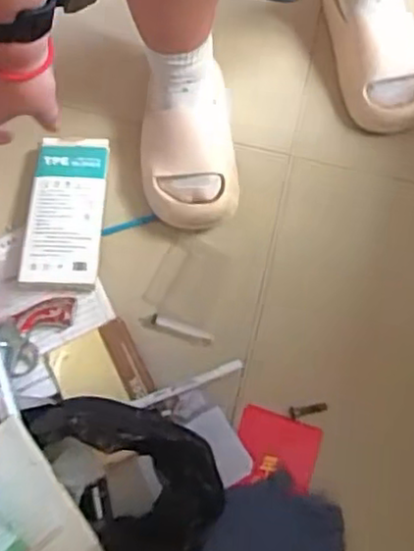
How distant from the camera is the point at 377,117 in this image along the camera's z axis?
0.86 meters

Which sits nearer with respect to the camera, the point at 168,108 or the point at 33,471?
the point at 33,471

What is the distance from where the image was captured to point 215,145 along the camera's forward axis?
0.81m

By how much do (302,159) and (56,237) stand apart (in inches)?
13.68

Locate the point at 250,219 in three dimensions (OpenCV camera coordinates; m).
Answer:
(0.056, -0.076, 0.862)

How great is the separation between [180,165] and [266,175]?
0.457 ft

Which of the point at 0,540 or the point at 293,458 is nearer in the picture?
the point at 0,540

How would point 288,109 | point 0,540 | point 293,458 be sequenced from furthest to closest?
point 288,109, point 293,458, point 0,540

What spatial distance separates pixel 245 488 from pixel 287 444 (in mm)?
65

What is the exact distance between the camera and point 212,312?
80.0 cm

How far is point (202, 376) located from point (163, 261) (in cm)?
15.0

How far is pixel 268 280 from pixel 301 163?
0.569ft

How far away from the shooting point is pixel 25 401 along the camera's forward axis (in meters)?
0.76

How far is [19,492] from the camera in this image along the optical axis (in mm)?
681

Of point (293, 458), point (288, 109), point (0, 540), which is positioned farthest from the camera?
point (288, 109)

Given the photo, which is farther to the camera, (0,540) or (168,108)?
(168,108)

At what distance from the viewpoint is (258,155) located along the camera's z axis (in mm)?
900

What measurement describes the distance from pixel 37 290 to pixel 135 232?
0.14 m

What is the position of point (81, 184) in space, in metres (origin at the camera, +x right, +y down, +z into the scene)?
(-0.158, -0.116, 0.827)

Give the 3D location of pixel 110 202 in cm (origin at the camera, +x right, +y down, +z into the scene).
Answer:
(-12.5, -9.7, 85.1)

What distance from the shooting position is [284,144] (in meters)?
0.90

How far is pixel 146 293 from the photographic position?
81.8cm

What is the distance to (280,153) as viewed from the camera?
89.5 cm
